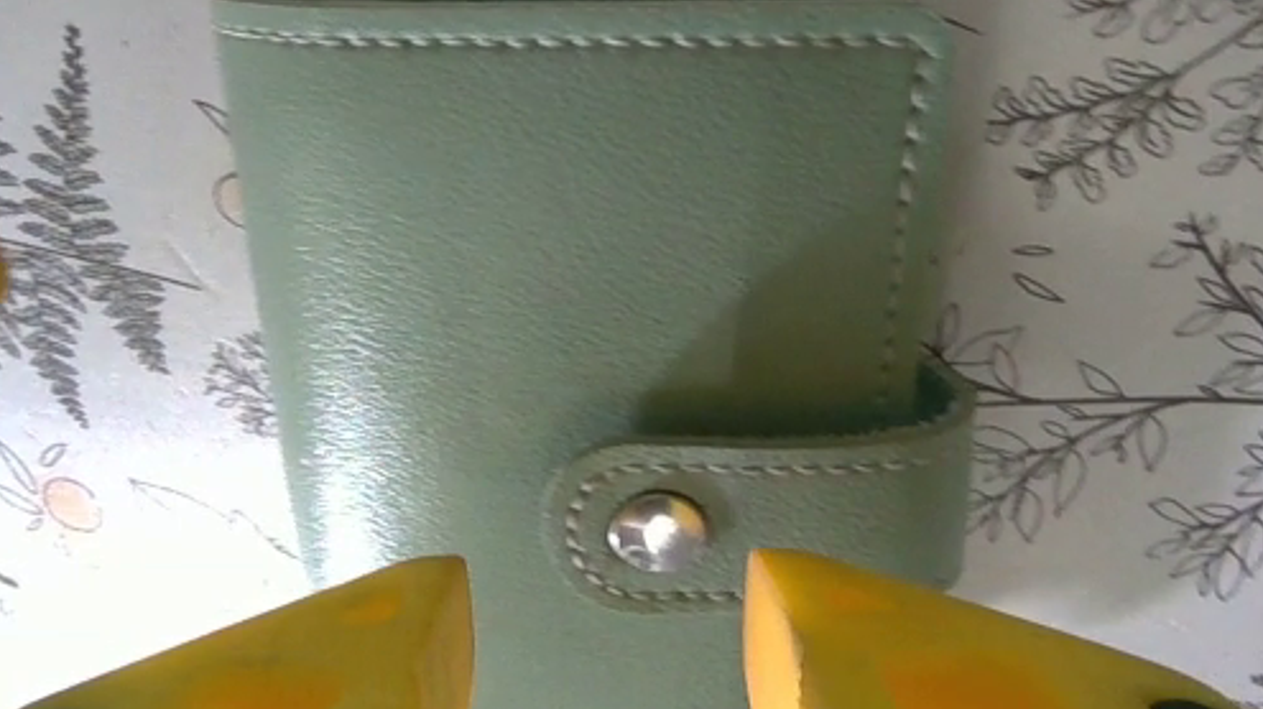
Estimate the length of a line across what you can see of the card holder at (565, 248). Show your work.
Real size ≈ 7.5 cm
Edge pixels: (279, 419), (954, 376)
Apparent size = √((954 − 279)² + (419 − 376)²) = 676 px
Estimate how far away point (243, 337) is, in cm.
13.7
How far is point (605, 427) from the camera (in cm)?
10.4
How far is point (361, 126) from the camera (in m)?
0.096
